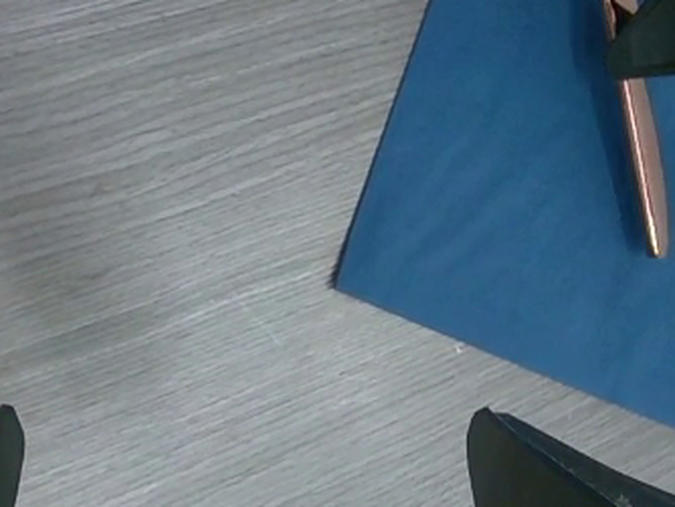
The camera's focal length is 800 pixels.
Estimate how far from the lens the spot at pixel (479, 67) is. A rough figure will do.
around 32 centimeters
the camera and the spot at pixel (546, 376) less than 20 centimeters apart? Reply YES or NO.
NO
What is the distance between the camera and the spot at pixel (304, 392)? A rough figure will do.
around 29 centimeters
What's the distance from my viewpoint to the spot at pixel (41, 489)? A rough figure will do.
around 25 centimeters
Distance of the spot at pixel (546, 376) relative to the spot at pixel (479, 67)? A rough figure will do.
around 13 centimeters
